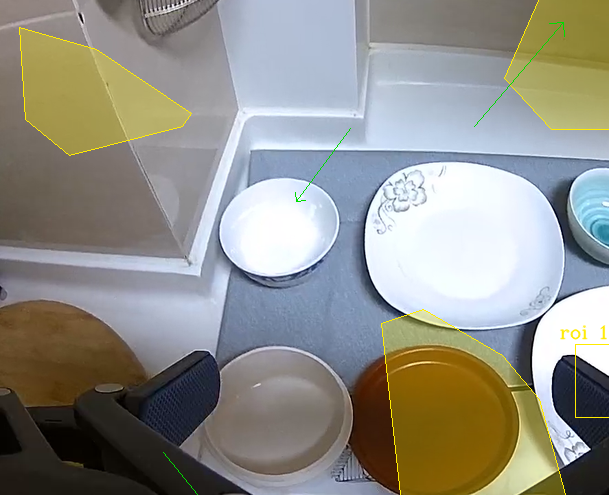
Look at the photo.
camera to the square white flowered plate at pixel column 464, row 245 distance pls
51.8 centimetres
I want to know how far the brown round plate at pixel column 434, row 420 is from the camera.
41.9 centimetres
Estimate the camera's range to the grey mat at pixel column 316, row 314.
49.7 centimetres
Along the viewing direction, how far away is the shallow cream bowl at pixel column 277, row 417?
43.5 centimetres
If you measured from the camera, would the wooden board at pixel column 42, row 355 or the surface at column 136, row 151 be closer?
the surface at column 136, row 151
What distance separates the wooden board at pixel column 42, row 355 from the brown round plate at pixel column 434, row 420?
40.5 centimetres
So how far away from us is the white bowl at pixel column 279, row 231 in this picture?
52.0 centimetres
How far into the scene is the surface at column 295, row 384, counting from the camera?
44.9 centimetres
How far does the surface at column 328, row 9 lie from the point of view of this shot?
48.1 centimetres
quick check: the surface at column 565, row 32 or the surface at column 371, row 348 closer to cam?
the surface at column 371, row 348
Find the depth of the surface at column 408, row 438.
41.3 centimetres
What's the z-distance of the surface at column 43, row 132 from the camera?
36.1 centimetres
